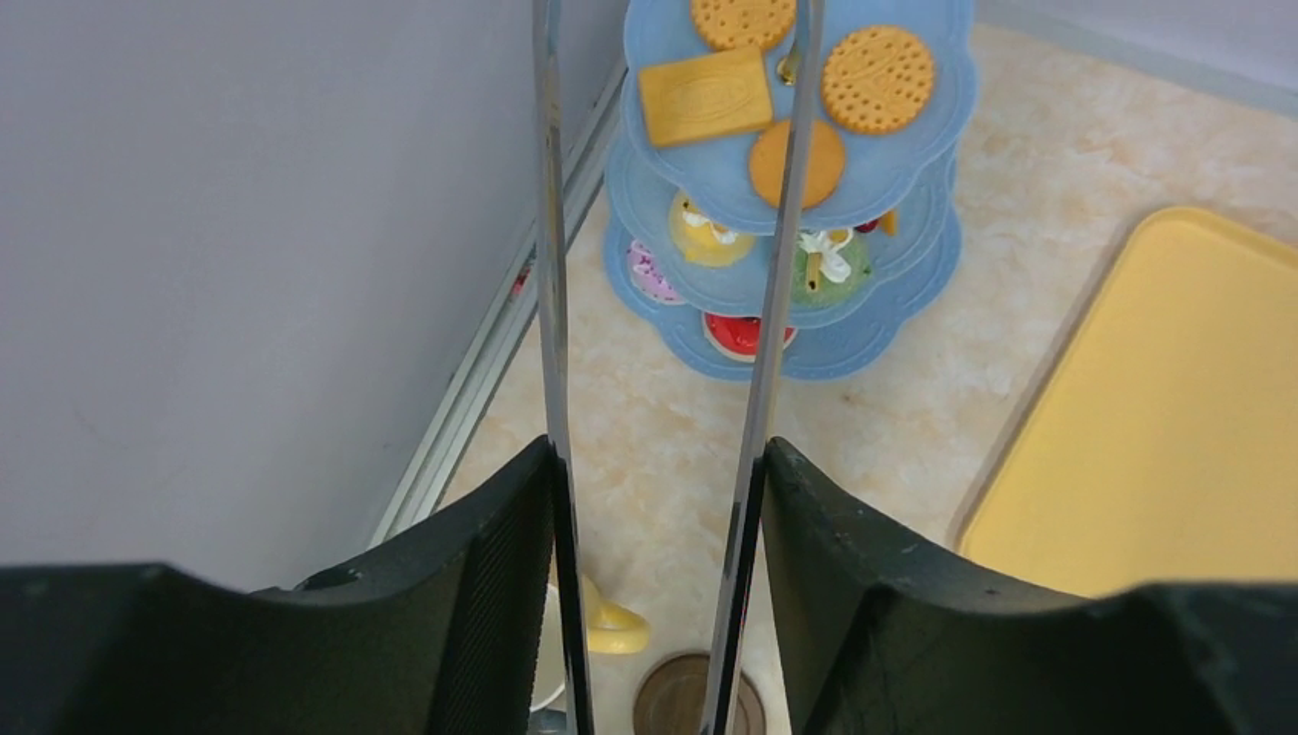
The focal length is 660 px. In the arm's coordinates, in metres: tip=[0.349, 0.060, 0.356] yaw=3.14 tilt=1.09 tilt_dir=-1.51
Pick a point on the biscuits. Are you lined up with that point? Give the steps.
Biscuits: pixel (876, 78)
Going straight down, the gripper lands at: (718, 495)
Offset right in the picture ≈ 0.079 m
Offset up in the picture ≈ 0.168 m
Picture right, in the arm's axes = (cos(yaw), sin(yaw)) = (cos(3.14), sin(3.14)) = (-1.000, 0.002)
Picture up, in the arm's axes = (-sin(yaw), cos(yaw)) = (-0.002, -1.000)
Move = offset right × picture right + offset up × picture up = 0.079 × (-1.000, 0.002) + 0.168 × (-0.002, -1.000) = (-0.079, -0.168) m
Goal = tip + move = (0.349, 0.060) + (-0.079, -0.168) = (0.270, -0.108) m
Distance to move = √((-0.079)² + (-0.168)²) = 0.186 m
Lined up (within 0.02 m)? 0.186 ≥ 0.02, so no
